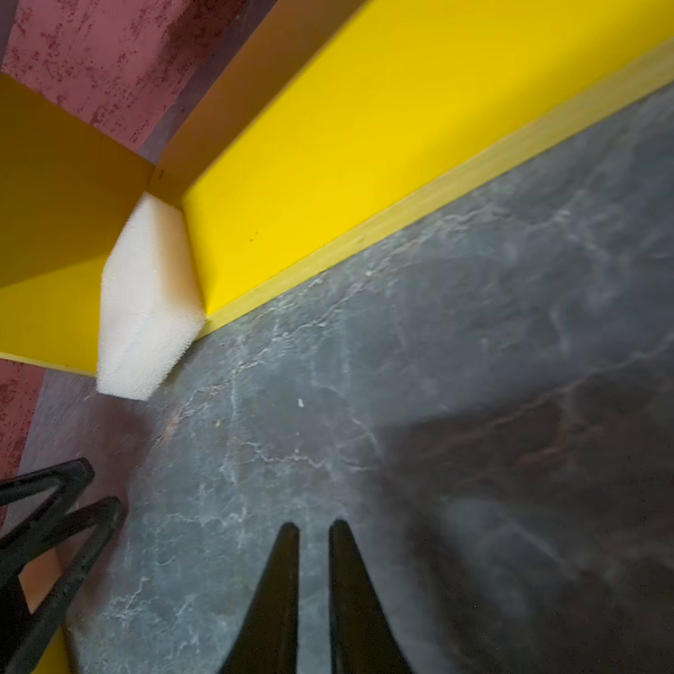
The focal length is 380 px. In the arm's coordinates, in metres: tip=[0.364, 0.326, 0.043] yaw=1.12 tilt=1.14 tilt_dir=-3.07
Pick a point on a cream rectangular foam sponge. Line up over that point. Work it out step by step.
Cream rectangular foam sponge: at (151, 300)
Where the gripper would land: (374, 538)
Error right in the image ≈ -0.094 m
Error up in the image ≈ 0.098 m
Image right, in the arm's axes = (cos(yaw), sin(yaw)) = (cos(1.12), sin(1.12)) = (0.436, 0.900)
Image up, in the arm's axes = (-sin(yaw), cos(yaw)) = (-0.900, 0.436)
Move = error right × image right + error up × image up = -0.094 × (0.436, 0.900) + 0.098 × (-0.900, 0.436) = (-0.129, -0.042) m
New position = tip + move = (0.364, 0.326) + (-0.129, -0.042) = (0.235, 0.284) m
Length of the move = √((-0.129)² + (-0.042)²) = 0.136 m
Lined up before moving (within 0.02 m)? 0.136 ≥ 0.02, so no
